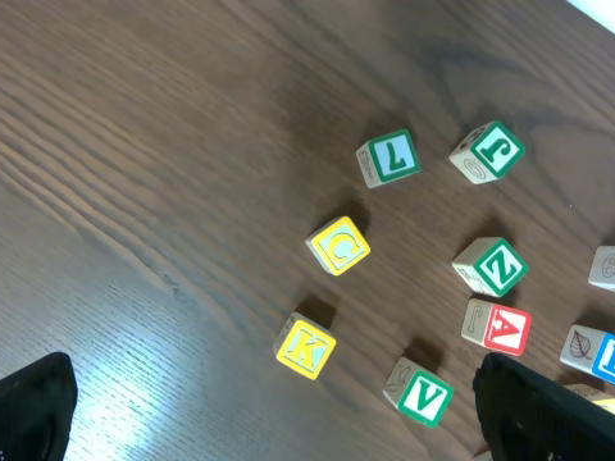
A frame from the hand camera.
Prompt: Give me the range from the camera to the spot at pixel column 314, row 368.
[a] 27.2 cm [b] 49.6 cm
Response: a

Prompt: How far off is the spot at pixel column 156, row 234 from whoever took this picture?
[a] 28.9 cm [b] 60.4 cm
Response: a

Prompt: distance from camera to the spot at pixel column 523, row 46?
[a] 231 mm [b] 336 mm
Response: b

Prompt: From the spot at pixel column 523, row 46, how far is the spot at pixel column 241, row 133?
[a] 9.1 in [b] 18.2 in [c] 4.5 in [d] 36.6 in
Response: a

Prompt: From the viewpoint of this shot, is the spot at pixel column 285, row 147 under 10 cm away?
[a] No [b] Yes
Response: a

